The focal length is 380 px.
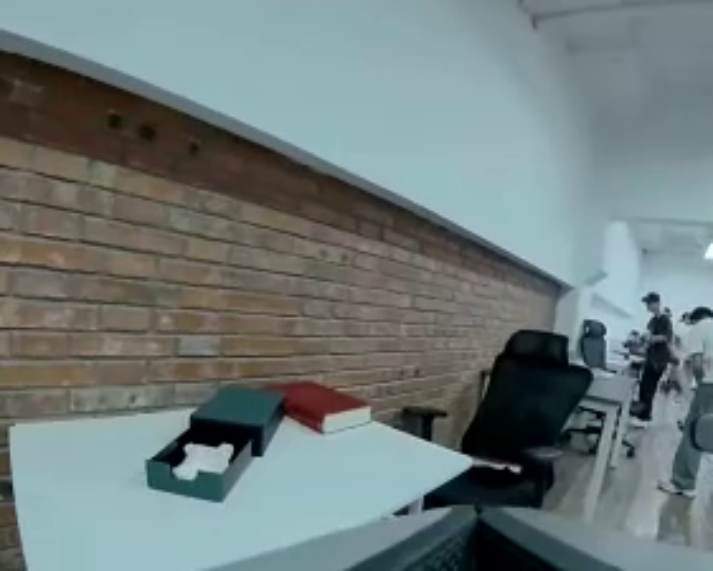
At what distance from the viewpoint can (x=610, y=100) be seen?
8.937 ft

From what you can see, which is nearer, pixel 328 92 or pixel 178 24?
pixel 178 24

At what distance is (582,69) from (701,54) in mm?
917

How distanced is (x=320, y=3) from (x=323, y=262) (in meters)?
0.743

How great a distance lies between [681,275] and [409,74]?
5.191 meters

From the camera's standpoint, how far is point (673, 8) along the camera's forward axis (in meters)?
1.361

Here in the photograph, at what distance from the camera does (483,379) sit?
2.151 metres

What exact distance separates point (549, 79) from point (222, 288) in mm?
2258

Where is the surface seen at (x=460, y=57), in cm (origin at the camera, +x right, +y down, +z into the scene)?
(37.1, -93.1, 140.7)

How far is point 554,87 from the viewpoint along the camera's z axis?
2165mm

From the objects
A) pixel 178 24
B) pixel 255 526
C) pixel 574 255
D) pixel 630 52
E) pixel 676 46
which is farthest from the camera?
pixel 574 255

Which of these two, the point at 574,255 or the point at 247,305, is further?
the point at 574,255

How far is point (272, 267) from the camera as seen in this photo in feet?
3.695

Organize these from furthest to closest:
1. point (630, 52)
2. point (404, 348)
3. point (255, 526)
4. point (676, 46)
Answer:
point (630, 52) → point (676, 46) → point (404, 348) → point (255, 526)

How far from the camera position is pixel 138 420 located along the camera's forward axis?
2.767 ft

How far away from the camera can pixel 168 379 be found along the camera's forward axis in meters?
0.932

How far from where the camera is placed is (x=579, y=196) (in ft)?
9.033

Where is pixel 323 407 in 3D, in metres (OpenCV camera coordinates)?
(-0.091, 0.304, 0.957)

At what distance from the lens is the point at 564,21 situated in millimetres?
1807

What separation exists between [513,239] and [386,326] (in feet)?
3.004

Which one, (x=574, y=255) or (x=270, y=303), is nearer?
(x=270, y=303)

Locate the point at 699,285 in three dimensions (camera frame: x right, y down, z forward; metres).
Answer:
(4.634, -0.118, 3.922)

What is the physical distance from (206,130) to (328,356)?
76.2cm
